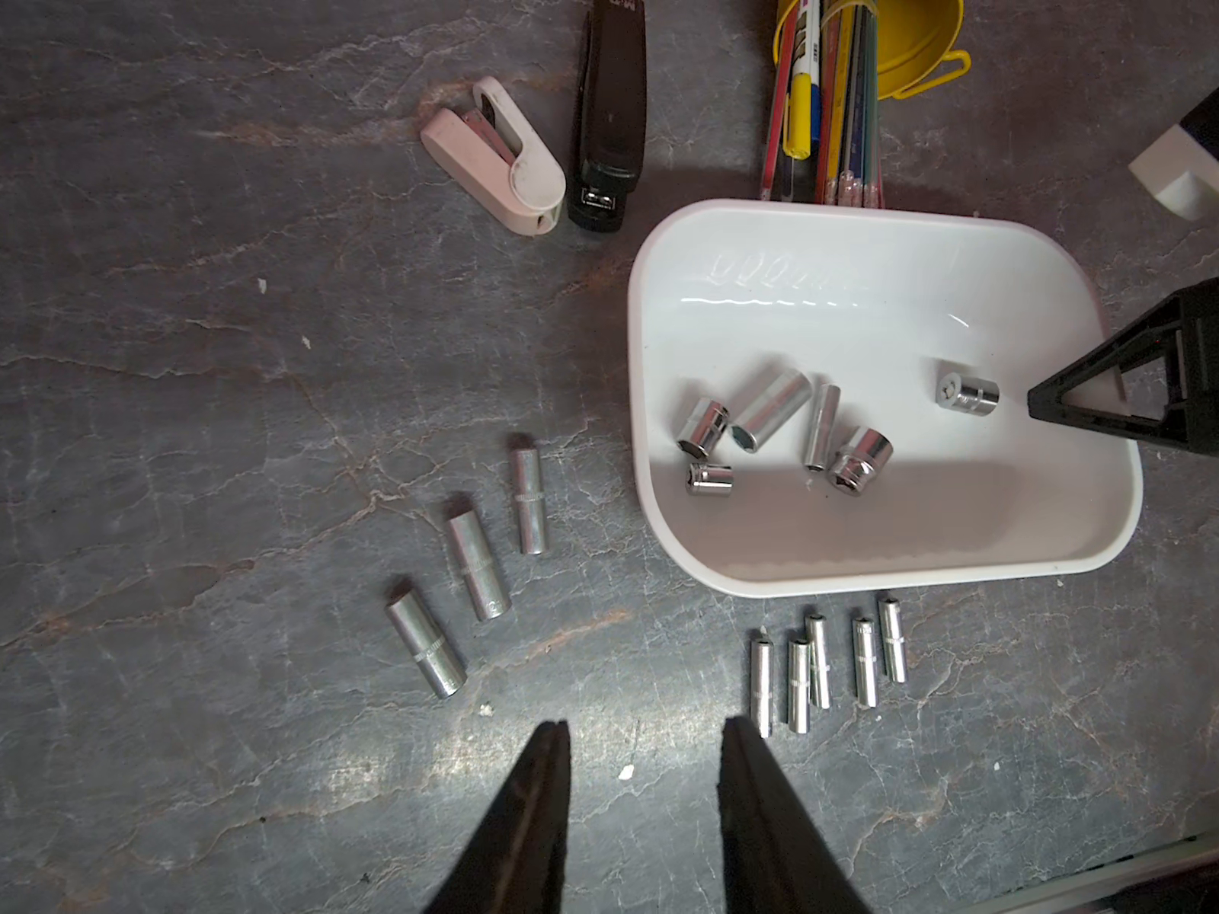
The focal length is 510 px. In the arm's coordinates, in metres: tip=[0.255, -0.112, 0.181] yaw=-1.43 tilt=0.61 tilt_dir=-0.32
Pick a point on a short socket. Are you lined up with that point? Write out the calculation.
Short socket: at (707, 423)
Going straight down, the gripper lands at: (544, 584)
Gap right in the image ~ 0.084 m
Gap up in the image ~ 0.078 m
Image right, in the arm's axes = (cos(yaw), sin(yaw)) = (cos(-1.43), sin(-1.43)) = (0.140, -0.990)
Image up, in the arm's axes = (-sin(yaw), cos(yaw)) = (0.990, 0.140)
Move = gap right * image right + gap up * image up = 0.084 * (0.140, -0.990) + 0.078 * (0.990, 0.140) = (0.089, -0.072) m
Goal = tip + move = (0.255, -0.112) + (0.089, -0.072) = (0.344, -0.184) m
Length of the move = sqrt(0.089**2 + (-0.072)**2) = 0.114 m
Lined up (within 0.02 m)? 0.114 >= 0.02, so no
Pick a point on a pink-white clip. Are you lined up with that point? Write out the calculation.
Pink-white clip: at (519, 185)
Going straight down, the gripper lands at: (544, 584)
Gap right in the image ~ -0.016 m
Gap up in the image ~ 0.179 m
Image right, in the arm's axes = (cos(yaw), sin(yaw)) = (cos(-1.43), sin(-1.43)) = (0.140, -0.990)
Image up, in the arm's axes = (-sin(yaw), cos(yaw)) = (0.990, 0.140)
Move = gap right * image right + gap up * image up = -0.016 * (0.140, -0.990) + 0.179 * (0.990, 0.140) = (0.175, 0.041) m
Goal = tip + move = (0.255, -0.112) + (0.175, 0.041) = (0.430, -0.071) m
Length of the move = sqrt(0.175**2 + 0.041**2) = 0.180 m
Lined up (within 0.02 m)? 0.180 >= 0.02, so no
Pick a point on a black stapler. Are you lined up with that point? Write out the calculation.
Black stapler: at (611, 78)
Going straight down, the gripper lands at: (544, 584)
Gap right in the image ~ 0.025 m
Gap up in the image ~ 0.225 m
Image right, in the arm's axes = (cos(yaw), sin(yaw)) = (cos(-1.43), sin(-1.43)) = (0.140, -0.990)
Image up, in the arm's axes = (-sin(yaw), cos(yaw)) = (0.990, 0.140)
Move = gap right * image right + gap up * image up = 0.025 * (0.140, -0.990) + 0.225 * (0.990, 0.140) = (0.226, 0.007) m
Goal = tip + move = (0.255, -0.112) + (0.226, 0.007) = (0.481, -0.105) m
Length of the move = sqrt(0.226**2 + 0.007**2) = 0.226 m
Lined up (within 0.02 m)? 0.226 >= 0.02, so no
